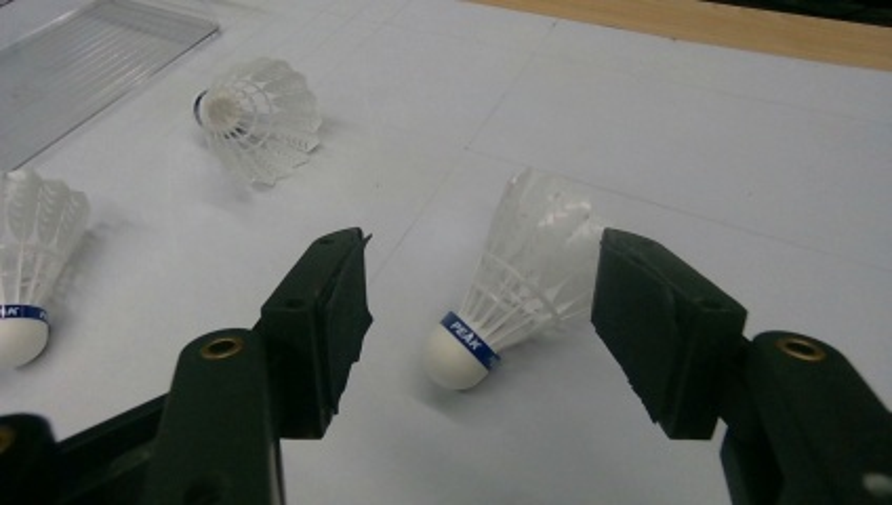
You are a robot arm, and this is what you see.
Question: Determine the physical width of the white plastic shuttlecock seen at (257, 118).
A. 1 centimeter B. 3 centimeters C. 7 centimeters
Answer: C

